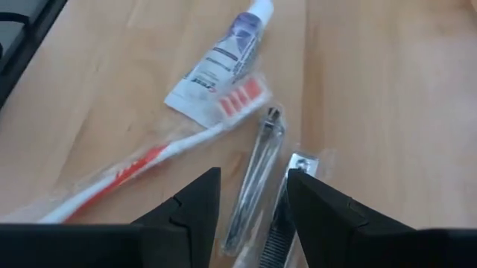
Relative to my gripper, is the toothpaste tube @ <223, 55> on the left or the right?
Left
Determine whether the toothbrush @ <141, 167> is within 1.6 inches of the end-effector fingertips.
No
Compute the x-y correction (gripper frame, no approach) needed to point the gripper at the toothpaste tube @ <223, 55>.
1.9 centimeters to the left and 4.9 centimeters up
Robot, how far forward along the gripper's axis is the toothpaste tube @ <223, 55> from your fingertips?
7.2 centimeters
